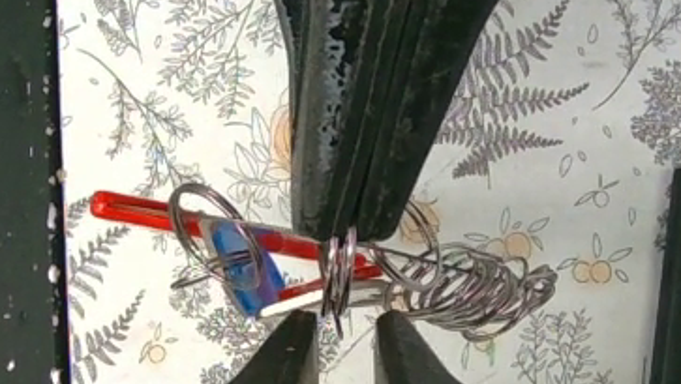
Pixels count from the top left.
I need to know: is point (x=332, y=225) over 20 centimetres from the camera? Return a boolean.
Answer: false
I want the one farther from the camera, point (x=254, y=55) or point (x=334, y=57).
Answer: point (x=254, y=55)
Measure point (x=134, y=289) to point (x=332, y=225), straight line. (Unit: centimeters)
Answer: about 25.0 centimetres
